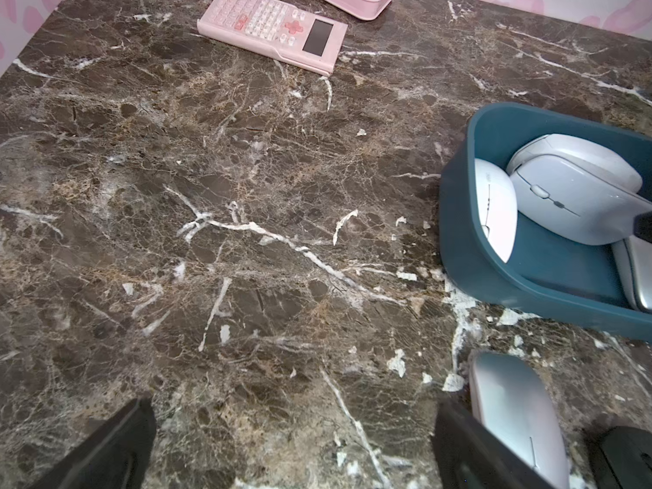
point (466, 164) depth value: 239 millimeters
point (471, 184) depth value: 230 millimeters
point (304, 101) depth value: 319 millimeters
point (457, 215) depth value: 242 millimeters
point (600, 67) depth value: 445 millimeters
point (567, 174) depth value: 278 millimeters
